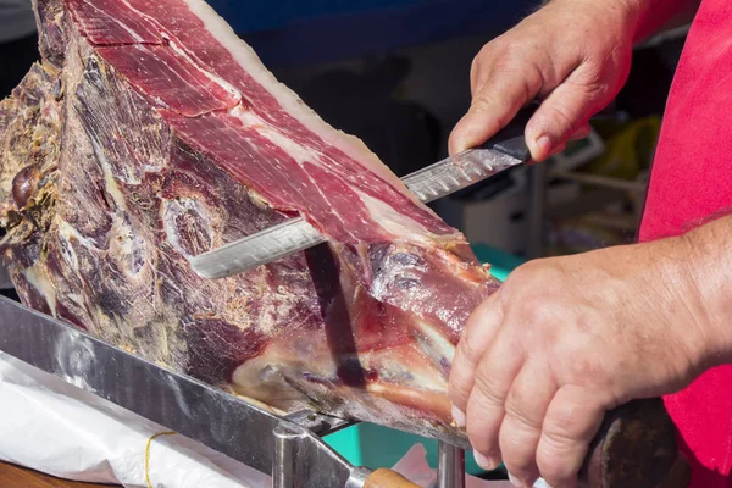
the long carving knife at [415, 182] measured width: 1.9 cm
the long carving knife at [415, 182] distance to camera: 94.8 cm
